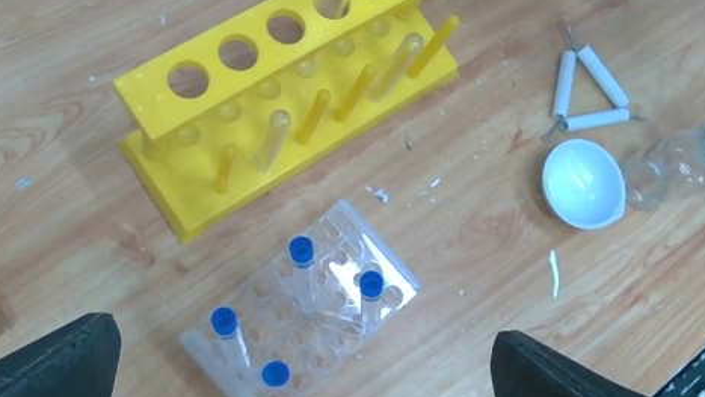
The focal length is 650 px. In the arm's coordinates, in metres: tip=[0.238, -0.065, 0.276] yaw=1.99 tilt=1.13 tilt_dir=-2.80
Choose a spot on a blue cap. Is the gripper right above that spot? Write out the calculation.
Blue cap: pixel (277, 369)
Spot straight below the gripper: (237, 386)
Error right in the picture: about 0.016 m
Error up in the picture: about 0.006 m
Picture right, in the arm's axes = (cos(yaw), sin(yaw)) = (cos(1.99), sin(1.99)) = (-0.407, 0.913)
Picture up, in the arm's axes = (-sin(yaw), cos(yaw)) = (-0.913, -0.407)
Move = error right * picture right + error up * picture up = 0.016 * (-0.407, 0.913) + 0.006 * (-0.913, -0.407) = (-0.012, 0.012) m
Target = tip + move = (0.238, -0.065) + (-0.012, 0.012) = (0.226, -0.053) m
Length of the move = sqrt((-0.012)^2 + 0.012^2) = 0.017 m
Lined up (within 0.02 m)? 0.017 < 0.02, so yes
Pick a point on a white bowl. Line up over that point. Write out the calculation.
White bowl: pixel (583, 186)
Spot straight below the gripper: (237, 386)
Error right in the picture: about 0.239 m
Error up in the picture: about 0.144 m
Picture right, in the arm's axes = (cos(yaw), sin(yaw)) = (cos(1.99), sin(1.99)) = (-0.407, 0.913)
Picture up, in the arm's axes = (-sin(yaw), cos(yaw)) = (-0.913, -0.407)
Move = error right * picture right + error up * picture up = 0.239 * (-0.407, 0.913) + 0.144 * (-0.913, -0.407) = (-0.229, 0.160) m
Target = tip + move = (0.238, -0.065) + (-0.229, 0.160) = (0.009, 0.095) m
Length of the move = sqrt((-0.229)^2 + 0.160^2) = 0.279 m
Lined up before the move (within 0.02 m)? 0.279 >= 0.02, so no
